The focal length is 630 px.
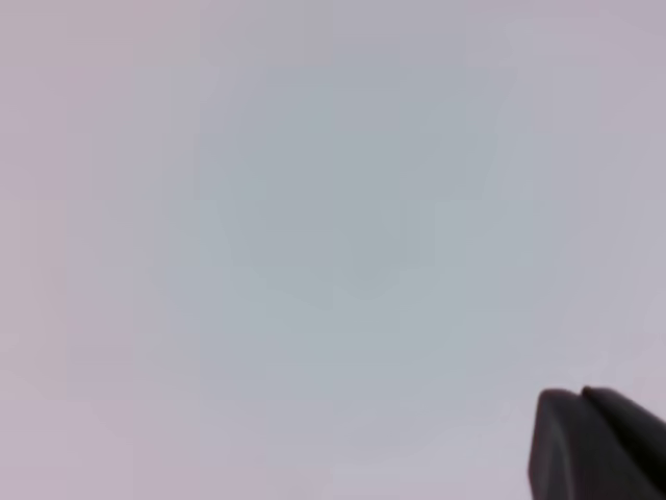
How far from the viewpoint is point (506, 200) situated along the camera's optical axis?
444 millimetres

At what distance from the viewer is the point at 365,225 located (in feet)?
1.475

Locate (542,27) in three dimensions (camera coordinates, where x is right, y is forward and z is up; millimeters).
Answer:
(144, 417, 157)

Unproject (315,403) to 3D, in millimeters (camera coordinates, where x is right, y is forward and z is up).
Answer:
(-4, 482, -103)

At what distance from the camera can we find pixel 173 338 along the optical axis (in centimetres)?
47.3

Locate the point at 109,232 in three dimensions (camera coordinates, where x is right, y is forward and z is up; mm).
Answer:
(-151, 453, 25)

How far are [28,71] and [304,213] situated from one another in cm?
20.6

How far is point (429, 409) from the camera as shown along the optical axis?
482 mm

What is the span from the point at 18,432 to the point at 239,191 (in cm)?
25.8

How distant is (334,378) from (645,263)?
0.239 metres

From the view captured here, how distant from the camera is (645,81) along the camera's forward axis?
425mm

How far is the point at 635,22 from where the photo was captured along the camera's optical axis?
0.417 metres

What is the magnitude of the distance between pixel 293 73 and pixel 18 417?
332mm

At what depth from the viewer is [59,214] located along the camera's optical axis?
0.450m

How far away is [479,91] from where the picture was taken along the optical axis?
1.401 ft

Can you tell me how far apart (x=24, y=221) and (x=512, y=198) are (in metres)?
0.344

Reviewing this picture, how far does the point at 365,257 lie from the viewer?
0.456 meters

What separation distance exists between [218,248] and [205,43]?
138mm
